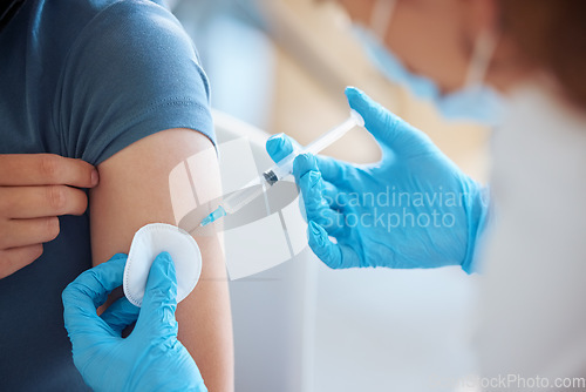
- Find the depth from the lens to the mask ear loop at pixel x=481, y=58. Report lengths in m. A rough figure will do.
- 0.46 meters
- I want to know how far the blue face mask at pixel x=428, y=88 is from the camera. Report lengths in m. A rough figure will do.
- 0.53 meters
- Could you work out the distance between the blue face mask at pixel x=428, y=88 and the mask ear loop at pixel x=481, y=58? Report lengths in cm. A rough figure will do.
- 7 centimeters
